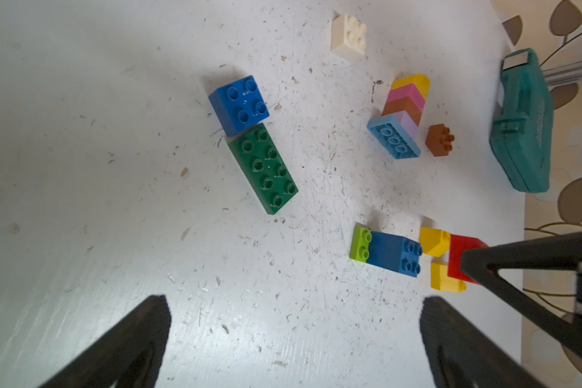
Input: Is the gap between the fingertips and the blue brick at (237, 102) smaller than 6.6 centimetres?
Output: no
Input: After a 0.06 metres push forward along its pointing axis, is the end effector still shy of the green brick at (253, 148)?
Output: yes
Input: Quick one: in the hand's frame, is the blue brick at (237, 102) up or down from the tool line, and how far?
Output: up by 3.9 centimetres
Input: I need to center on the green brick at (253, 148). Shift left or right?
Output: left
